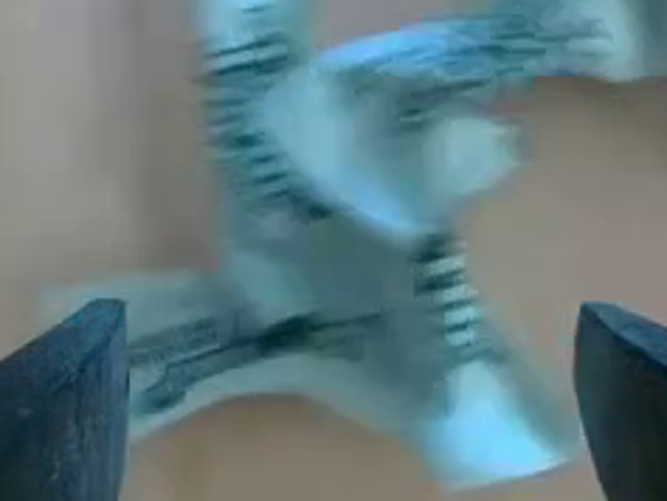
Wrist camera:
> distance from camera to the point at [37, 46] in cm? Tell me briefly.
Approximately 14.1 centimeters.
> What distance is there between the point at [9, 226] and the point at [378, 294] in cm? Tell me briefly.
~6.1 centimeters
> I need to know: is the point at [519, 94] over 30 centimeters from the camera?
No.
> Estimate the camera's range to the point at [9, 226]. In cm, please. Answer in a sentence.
That's 14.1 centimeters.
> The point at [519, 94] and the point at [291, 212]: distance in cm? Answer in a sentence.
It's about 4.2 centimeters.
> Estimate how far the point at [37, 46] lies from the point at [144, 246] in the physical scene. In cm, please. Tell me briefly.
About 3.6 centimeters apart.
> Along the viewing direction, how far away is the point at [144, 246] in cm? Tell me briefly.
Somewhere near 14.1 centimeters.
